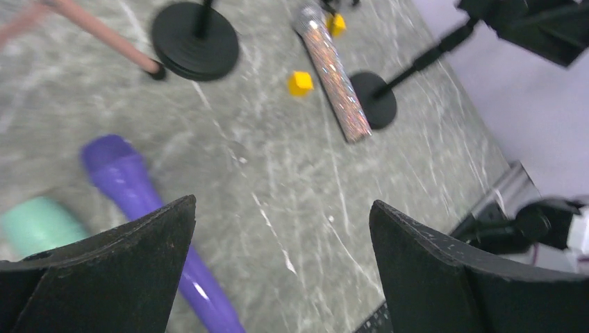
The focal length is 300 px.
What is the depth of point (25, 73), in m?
0.29
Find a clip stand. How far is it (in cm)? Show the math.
Position in the image: (193, 32)
Edges: (154, 48), (236, 34)
Span in the image = √((236 - 154)² + (48 - 34)²) = 83 px
Physical span ≈ 11.1 cm
Distance from the camera = focal length × physical span / span in the image = 300 × 11.1 / 83 = 40.1 cm
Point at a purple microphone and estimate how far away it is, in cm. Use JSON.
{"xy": [111, 159], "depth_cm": 26.5}
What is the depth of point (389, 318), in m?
0.40
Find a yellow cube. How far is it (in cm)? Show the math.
Position in the image: (299, 81)
Edges: (301, 71), (301, 96)
Span in the image = 96 - 71 = 25 px
Physical span ≈ 3.4 cm
Distance from the camera = focal length × physical span / span in the image = 300 × 3.4 / 25 = 40.8 cm
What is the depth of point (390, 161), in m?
0.50
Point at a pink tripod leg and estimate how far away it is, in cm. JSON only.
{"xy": [29, 16], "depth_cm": 20.2}
